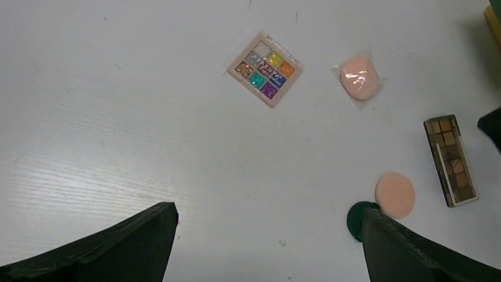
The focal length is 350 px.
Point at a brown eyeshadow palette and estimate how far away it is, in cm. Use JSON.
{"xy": [442, 130], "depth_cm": 49.6}
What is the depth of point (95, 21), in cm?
37.1
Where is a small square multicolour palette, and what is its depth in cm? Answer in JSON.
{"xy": [265, 68], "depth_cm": 42.6}
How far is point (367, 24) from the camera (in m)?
0.490
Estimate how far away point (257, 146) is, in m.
0.407
